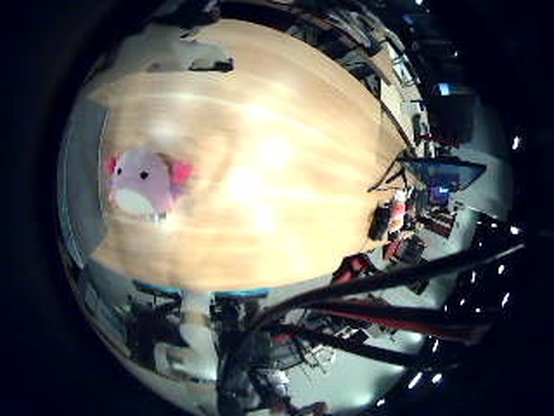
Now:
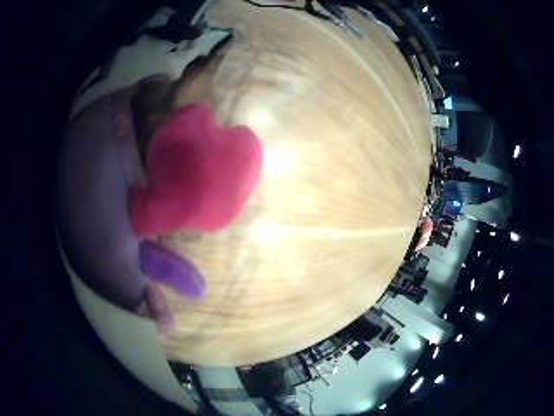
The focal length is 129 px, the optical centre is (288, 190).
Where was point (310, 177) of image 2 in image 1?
[216, 162]
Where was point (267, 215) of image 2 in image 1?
[204, 173]
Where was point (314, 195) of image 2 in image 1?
[218, 167]
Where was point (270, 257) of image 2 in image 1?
[207, 187]
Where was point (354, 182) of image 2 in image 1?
[237, 163]
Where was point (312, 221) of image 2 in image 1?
[219, 176]
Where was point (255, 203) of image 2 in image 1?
[201, 170]
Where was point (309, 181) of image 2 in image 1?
[216, 163]
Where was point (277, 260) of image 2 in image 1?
[209, 189]
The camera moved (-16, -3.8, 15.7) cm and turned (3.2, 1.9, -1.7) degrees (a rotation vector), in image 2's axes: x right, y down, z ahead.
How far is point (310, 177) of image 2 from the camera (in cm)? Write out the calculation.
In image 1: (216, 162)
Lens distortion: too large to triangulate
Estimated depth ~ 7.3 cm
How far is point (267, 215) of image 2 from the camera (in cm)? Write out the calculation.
In image 1: (204, 173)
Lens distortion: too large to triangulate
Estimated depth ~ 6.6 cm
